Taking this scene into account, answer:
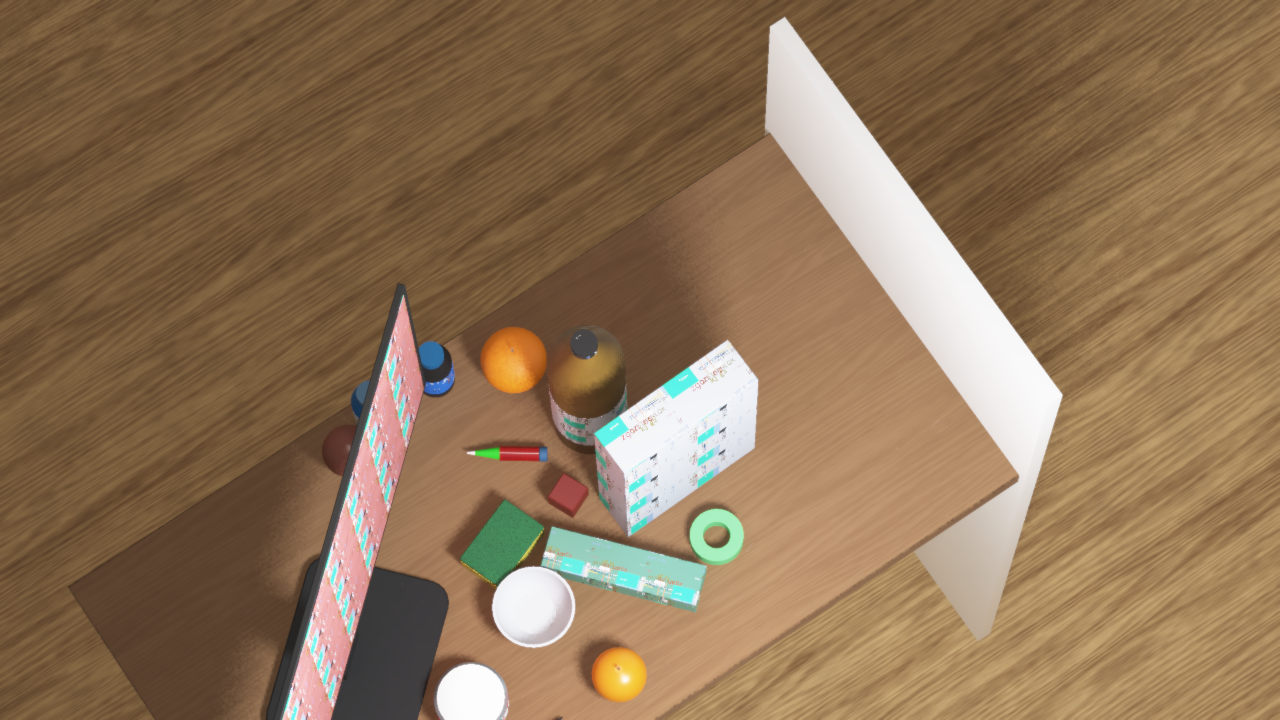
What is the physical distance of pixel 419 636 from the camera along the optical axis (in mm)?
4982

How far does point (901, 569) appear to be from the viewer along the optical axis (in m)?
5.880

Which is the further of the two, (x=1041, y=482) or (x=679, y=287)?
(x=1041, y=482)

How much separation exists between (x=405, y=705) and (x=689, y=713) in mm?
934

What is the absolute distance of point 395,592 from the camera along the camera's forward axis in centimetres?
499.7

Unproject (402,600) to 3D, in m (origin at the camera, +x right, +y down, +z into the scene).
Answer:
(-0.274, 0.278, 4.994)

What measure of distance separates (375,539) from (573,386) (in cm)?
28.3

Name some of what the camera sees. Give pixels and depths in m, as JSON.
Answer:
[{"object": "bottle", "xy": [437, 369], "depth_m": 4.990}, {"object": "box", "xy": [624, 569], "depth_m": 4.973}]

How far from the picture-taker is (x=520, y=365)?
5.011m

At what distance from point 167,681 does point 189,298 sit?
44.06 inches

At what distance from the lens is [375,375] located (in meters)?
4.562

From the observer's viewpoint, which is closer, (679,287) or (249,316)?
(679,287)

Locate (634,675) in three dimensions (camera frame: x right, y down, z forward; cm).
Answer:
(-0.6, 35.9, 492.2)

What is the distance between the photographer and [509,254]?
6012mm

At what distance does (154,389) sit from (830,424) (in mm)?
1272

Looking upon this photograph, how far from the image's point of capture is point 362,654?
4976 mm

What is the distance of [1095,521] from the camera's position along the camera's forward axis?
5.895 metres

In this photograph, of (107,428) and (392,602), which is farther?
(107,428)
